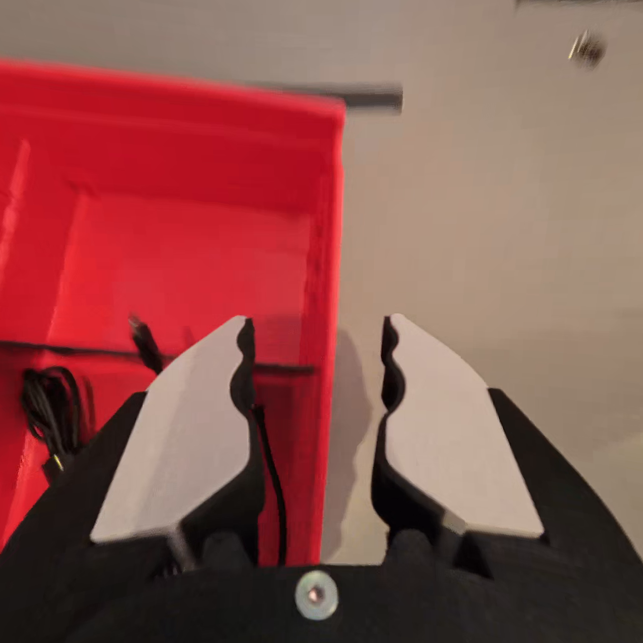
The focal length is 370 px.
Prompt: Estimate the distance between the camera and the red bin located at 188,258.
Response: 28.9 centimeters

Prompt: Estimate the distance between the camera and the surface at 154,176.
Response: 27.1 centimeters

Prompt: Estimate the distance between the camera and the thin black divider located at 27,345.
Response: 19.4 centimeters

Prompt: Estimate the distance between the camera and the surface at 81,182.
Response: 28.0 centimeters

